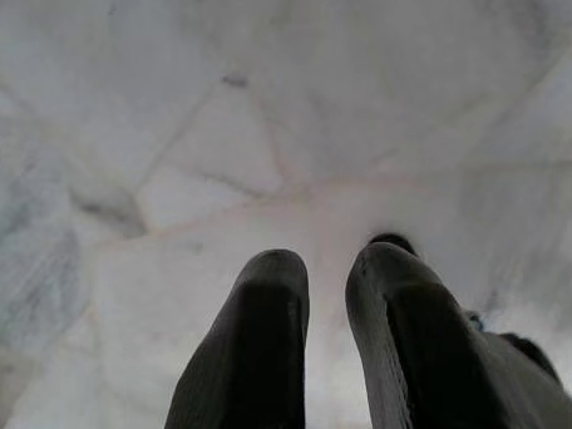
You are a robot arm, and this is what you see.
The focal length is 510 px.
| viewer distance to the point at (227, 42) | 68 cm. |
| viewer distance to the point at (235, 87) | 68 cm. |
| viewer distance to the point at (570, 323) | 63 cm. |
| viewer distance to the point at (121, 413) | 72 cm. |
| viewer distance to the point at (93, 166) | 71 cm. |
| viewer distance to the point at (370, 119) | 65 cm. |
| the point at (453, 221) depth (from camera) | 64 cm. |
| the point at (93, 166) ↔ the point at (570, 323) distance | 65 cm. |
